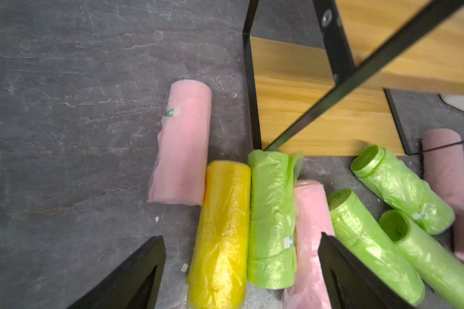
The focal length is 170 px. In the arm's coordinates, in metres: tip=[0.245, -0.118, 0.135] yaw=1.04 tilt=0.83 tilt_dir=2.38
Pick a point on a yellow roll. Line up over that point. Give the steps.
Yellow roll: pixel (215, 281)
Going straight down, the gripper lands at: (219, 232)
Gap right in the image ~ -0.001 m
Gap up in the image ~ -0.039 m
Image right, in the arm's axes = (cos(yaw), sin(yaw)) = (cos(1.04), sin(1.04)) = (0.506, 0.862)
Image up, in the arm's axes = (-sin(yaw), cos(yaw)) = (-0.862, 0.506)
Move = gap right * image right + gap up * image up = -0.001 * (0.506, 0.862) + (-0.039) * (-0.862, 0.506) = (0.033, -0.021) m
Target = tip + move = (0.245, -0.118) + (0.033, -0.021) = (0.278, -0.139) m
Distance to move = sqrt(0.033**2 + (-0.021)**2) = 0.039 m
Lined up already (within 0.02 m)? 0.039 >= 0.02, so no
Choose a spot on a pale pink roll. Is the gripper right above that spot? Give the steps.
Pale pink roll: pixel (177, 179)
Going straight down, the gripper lands at: (219, 232)
Gap right in the image ~ -0.044 m
Gap up in the image ~ 0.047 m
Image right, in the arm's axes = (cos(yaw), sin(yaw)) = (cos(1.04), sin(1.04)) = (0.506, 0.862)
Image up, in the arm's axes = (-sin(yaw), cos(yaw)) = (-0.862, 0.506)
Move = gap right * image right + gap up * image up = -0.044 * (0.506, 0.862) + 0.047 * (-0.862, 0.506) = (-0.063, -0.014) m
Target = tip + move = (0.245, -0.118) + (-0.063, -0.014) = (0.182, -0.132) m
Distance to move = sqrt((-0.063)**2 + (-0.014)**2) = 0.065 m
Lined up (within 0.02 m)? 0.065 >= 0.02, so no
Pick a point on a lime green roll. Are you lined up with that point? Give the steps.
Lime green roll: pixel (420, 253)
Going straight down, the gripper lands at: (219, 232)
Gap right in the image ~ 0.260 m
Gap up in the image ~ -0.030 m
Image right, in the arm's axes = (cos(yaw), sin(yaw)) = (cos(1.04), sin(1.04)) = (0.506, 0.862)
Image up, in the arm's axes = (-sin(yaw), cos(yaw)) = (-0.862, 0.506)
Move = gap right * image right + gap up * image up = 0.260 * (0.506, 0.862) + (-0.030) * (-0.862, 0.506) = (0.157, 0.209) m
Target = tip + move = (0.245, -0.118) + (0.157, 0.209) = (0.402, 0.091) m
Distance to move = sqrt(0.157**2 + 0.209**2) = 0.261 m
Lined up (within 0.02 m)? 0.261 >= 0.02, so no
